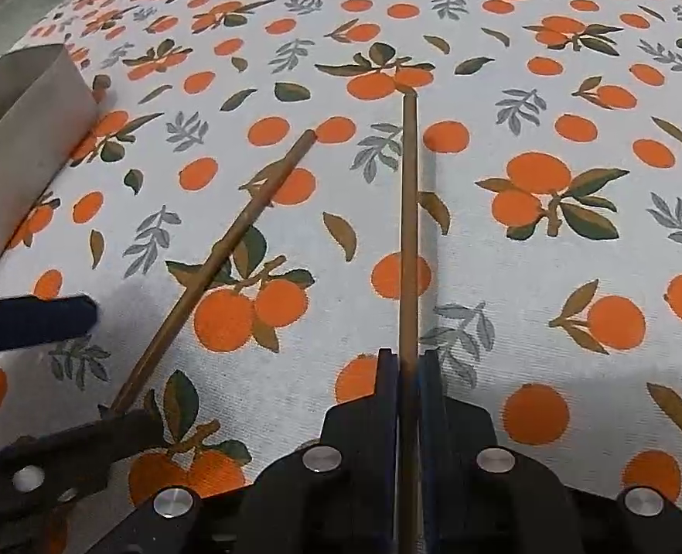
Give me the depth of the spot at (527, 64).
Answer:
roughly 22.3 cm
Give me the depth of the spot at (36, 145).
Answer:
roughly 22.9 cm
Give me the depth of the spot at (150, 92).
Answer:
roughly 27.3 cm
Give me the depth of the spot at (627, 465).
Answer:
roughly 11.9 cm
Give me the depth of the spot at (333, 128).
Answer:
roughly 21.9 cm
